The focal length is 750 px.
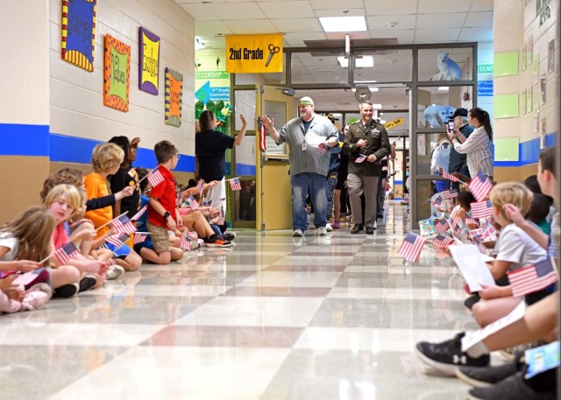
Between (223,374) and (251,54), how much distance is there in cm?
878

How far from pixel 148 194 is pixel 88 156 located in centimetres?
77

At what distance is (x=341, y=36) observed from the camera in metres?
10.7

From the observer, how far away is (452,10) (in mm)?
9328

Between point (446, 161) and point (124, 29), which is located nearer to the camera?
point (124, 29)

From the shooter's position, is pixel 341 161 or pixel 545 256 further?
pixel 341 161

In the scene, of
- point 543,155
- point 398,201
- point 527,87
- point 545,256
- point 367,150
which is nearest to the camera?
point 543,155

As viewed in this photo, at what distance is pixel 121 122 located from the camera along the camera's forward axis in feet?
22.9

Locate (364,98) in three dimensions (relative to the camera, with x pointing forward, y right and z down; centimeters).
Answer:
(1128, 125, -152)

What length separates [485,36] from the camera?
10773 mm

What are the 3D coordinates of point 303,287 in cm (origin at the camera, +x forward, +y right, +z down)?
(425, 13, 49)

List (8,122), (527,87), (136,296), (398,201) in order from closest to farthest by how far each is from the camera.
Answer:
(136,296) < (8,122) < (527,87) < (398,201)

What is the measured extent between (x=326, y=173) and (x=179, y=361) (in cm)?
667

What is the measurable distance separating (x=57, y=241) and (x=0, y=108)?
77.4 inches

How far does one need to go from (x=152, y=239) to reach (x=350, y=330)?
3.10m

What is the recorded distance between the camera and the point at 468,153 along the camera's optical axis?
24.6ft

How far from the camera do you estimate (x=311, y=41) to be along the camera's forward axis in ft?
36.1

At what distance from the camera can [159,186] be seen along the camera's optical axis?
18.7ft

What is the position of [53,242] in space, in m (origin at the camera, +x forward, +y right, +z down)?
(3.83, -1.15, 0.21)

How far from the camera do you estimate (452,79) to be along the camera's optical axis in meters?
11.0

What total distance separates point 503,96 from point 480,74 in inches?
166

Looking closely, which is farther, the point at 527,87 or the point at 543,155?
the point at 527,87

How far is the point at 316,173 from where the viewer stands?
8.98 meters
